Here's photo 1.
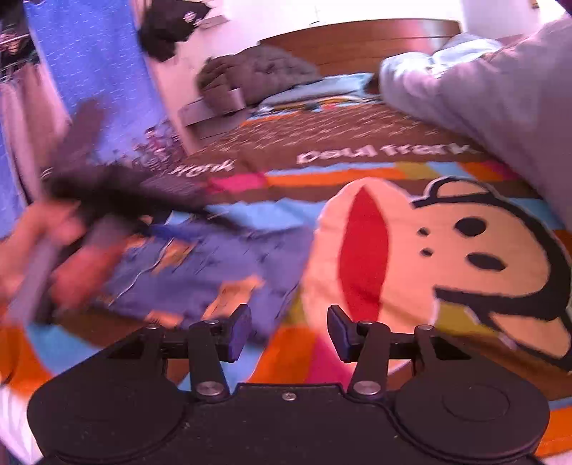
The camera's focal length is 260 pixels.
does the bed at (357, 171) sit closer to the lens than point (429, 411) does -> no
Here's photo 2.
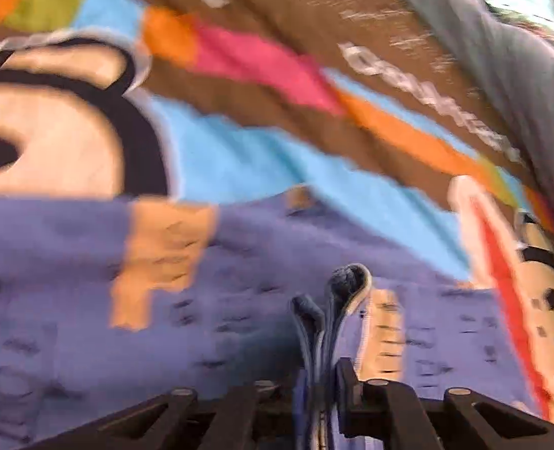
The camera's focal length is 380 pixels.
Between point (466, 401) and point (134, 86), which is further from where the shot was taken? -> point (134, 86)
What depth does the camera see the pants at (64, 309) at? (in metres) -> 0.130 meters
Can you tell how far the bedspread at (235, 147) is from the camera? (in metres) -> 0.246 meters
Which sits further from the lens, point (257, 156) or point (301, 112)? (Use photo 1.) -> point (301, 112)
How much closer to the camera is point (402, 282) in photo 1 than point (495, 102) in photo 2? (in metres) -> 0.425 meters
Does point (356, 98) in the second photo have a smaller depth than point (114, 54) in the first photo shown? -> yes
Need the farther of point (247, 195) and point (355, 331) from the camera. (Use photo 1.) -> point (247, 195)
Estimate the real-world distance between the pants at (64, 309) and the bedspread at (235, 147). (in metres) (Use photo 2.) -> 0.153 meters
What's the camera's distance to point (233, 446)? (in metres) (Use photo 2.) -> 0.064 meters
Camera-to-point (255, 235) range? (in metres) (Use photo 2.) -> 0.190 meters
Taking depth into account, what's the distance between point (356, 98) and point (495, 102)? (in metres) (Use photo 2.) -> 0.472 meters
